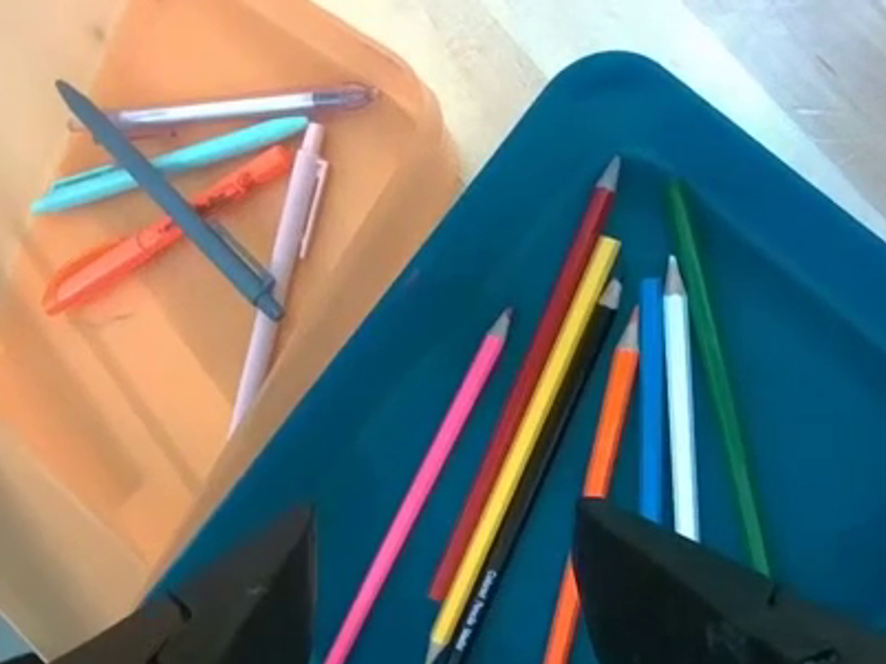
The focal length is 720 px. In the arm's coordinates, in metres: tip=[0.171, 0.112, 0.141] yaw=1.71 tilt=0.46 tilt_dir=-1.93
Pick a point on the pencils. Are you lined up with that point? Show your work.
Pencils: pixel (552, 435)
Going straight down, the gripper lands at: (579, 396)
Offset right in the picture ≈ -0.009 m
Offset up in the picture ≈ -0.014 m
Picture right, in the arm's axes = (cos(yaw), sin(yaw)) = (cos(1.71), sin(1.71)) = (-0.139, 0.990)
Picture up, in the arm's axes = (-sin(yaw), cos(yaw)) = (-0.990, -0.139)
Move = offset right × picture right + offset up × picture up = -0.009 × (-0.139, 0.990) + (-0.014) × (-0.990, -0.139) = (0.015, -0.007) m
Goal = tip + move = (0.171, 0.112) + (0.015, -0.007) = (0.186, 0.105) m
Length of the move = √(0.015² + (-0.007)²) = 0.017 m
Lined up (within 0.02 m)? 0.017 < 0.02, so yes
